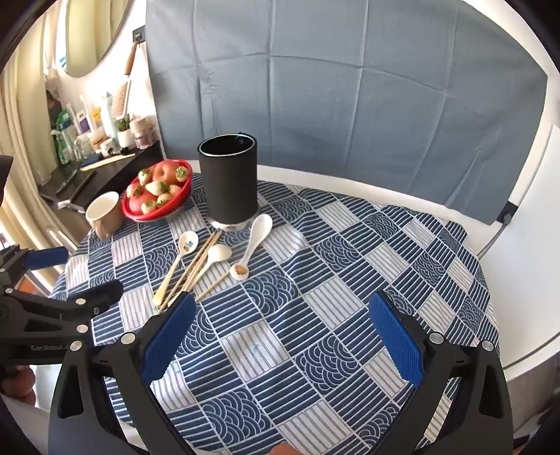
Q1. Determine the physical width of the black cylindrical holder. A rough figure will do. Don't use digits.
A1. ninety-seven millimetres

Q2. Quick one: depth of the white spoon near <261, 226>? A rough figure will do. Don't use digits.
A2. four hundred nine millimetres

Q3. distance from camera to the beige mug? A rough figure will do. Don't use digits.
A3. three hundred eighty-seven millimetres

